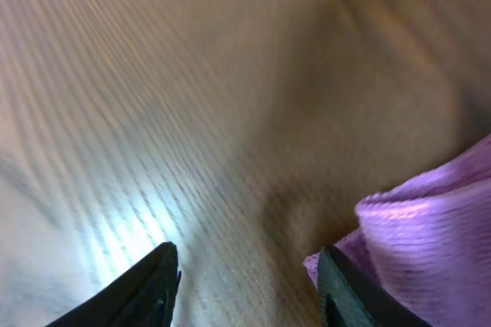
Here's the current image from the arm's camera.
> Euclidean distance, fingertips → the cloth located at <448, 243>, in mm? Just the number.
82
